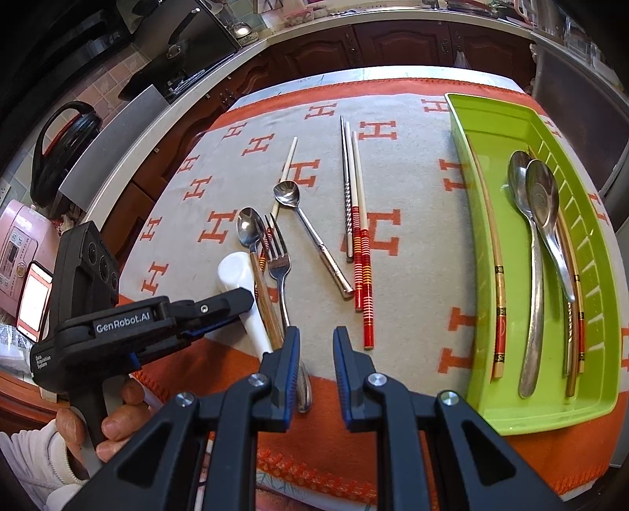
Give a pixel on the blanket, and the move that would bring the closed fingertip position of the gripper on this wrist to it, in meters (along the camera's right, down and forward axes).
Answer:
(413, 189), offset (0.087, -0.110, 0.065)

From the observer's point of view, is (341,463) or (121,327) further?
(341,463)

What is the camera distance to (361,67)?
2.268ft

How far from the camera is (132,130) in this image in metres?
0.36

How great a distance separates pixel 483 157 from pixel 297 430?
0.30 m

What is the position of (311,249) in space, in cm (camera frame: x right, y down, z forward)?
(-0.3, -1.8, 20.1)

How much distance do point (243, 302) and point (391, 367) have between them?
0.363ft

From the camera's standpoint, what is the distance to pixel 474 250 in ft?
0.50

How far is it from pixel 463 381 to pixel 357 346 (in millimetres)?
77

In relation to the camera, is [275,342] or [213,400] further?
[275,342]

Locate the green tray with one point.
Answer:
(582, 409)

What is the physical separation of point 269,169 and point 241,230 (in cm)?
9.9

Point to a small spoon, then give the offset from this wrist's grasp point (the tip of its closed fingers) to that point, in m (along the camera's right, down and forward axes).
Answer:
(315, 240), offset (-0.001, -0.062, 0.072)

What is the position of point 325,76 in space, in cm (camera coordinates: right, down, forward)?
(2.3, -42.5, 39.7)

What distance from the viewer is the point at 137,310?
0.10m

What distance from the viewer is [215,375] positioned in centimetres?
17.8

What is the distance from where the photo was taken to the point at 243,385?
0.07 m

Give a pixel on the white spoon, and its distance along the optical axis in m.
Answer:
(236,271), 0.187 m

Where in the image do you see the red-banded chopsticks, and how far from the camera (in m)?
(357, 244), 0.183 m

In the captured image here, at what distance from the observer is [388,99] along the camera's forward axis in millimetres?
275

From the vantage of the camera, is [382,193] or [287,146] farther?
[287,146]

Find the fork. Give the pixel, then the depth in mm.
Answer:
(279, 275), 197 mm

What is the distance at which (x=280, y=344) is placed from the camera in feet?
0.55
